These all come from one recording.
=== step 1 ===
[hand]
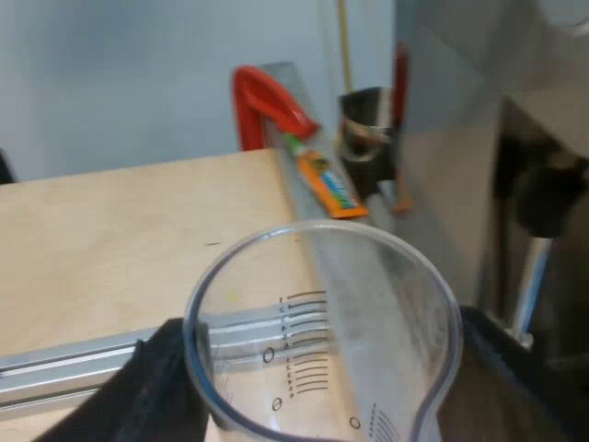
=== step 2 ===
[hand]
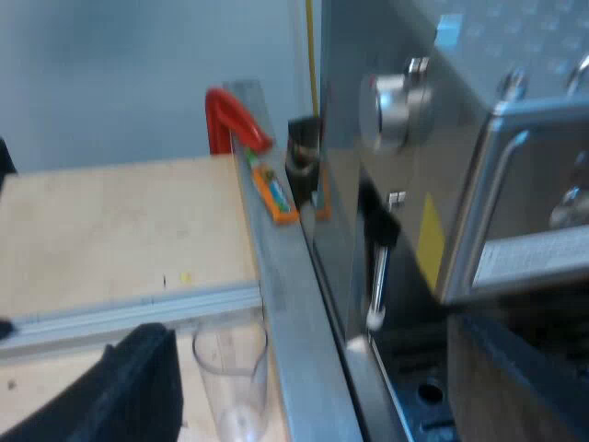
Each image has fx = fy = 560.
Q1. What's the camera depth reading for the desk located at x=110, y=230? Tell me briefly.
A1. I'd say 61.8cm.

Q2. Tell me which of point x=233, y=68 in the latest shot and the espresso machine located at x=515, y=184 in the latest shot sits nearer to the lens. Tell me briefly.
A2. Pretty sure it's the espresso machine located at x=515, y=184 in the latest shot.

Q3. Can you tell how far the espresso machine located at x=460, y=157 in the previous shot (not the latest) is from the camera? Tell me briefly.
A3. Close to 26.6cm.

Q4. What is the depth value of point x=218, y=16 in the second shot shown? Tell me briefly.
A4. I'd estimate 112.1cm.

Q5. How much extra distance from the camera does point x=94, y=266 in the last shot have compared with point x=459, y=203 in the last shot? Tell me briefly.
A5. About 35.0cm.

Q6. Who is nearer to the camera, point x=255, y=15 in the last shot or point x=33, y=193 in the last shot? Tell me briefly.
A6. Point x=33, y=193 in the last shot sits closer.

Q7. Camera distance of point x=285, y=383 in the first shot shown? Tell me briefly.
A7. 15.7cm or so.

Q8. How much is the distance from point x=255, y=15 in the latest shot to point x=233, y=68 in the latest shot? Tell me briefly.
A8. Close to 12.2cm.

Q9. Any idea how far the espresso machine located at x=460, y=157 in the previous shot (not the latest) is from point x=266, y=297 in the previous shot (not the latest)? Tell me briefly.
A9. Around 16.2cm, point to point.

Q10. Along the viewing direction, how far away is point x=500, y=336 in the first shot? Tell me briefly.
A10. Looks like 10.2cm.

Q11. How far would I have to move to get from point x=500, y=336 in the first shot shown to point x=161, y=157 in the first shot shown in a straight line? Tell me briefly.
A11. Just about 112.0cm.

